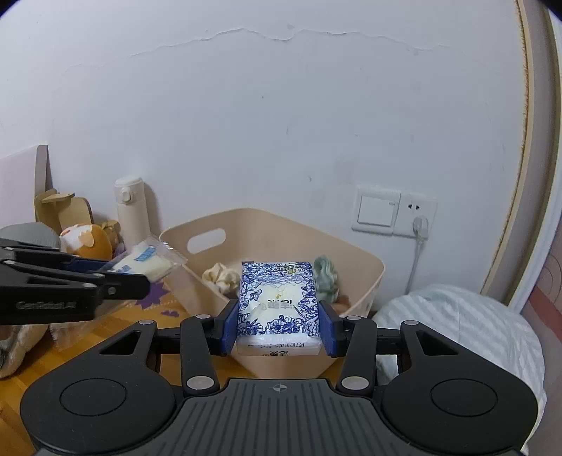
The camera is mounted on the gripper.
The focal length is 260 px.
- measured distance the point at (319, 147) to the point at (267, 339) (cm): 39
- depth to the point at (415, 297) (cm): 43
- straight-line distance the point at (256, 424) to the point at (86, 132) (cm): 67
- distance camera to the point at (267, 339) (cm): 13
